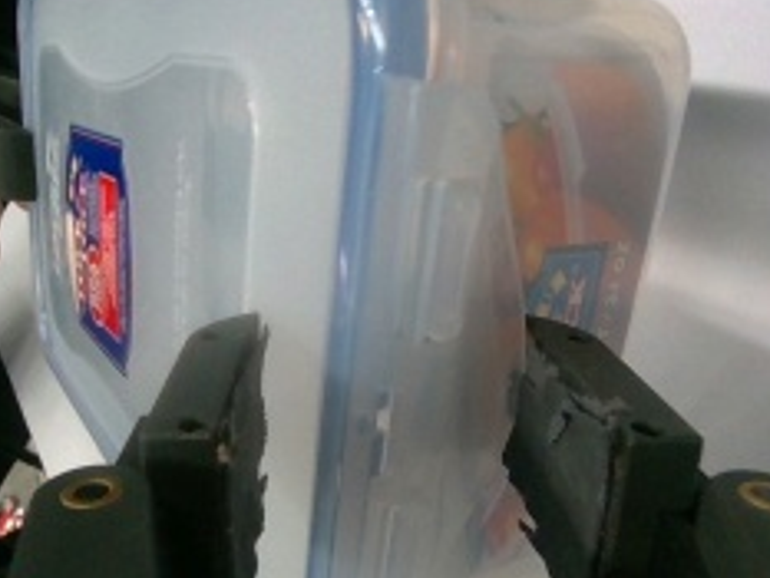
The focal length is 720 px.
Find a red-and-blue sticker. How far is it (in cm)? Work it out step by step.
Location: (97, 186)
Edge pixels: (93, 132), (106, 353)
Size in pixels = √((106 − 93)² + (353 − 132)²) = 221 px
True size ≈ 6.1 cm
Depth = focal length × true size / size in pixels = 720 × 6.1 / 221 = 19.9 cm
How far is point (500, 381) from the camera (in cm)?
10.0
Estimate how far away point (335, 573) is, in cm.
9.6
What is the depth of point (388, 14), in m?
0.08
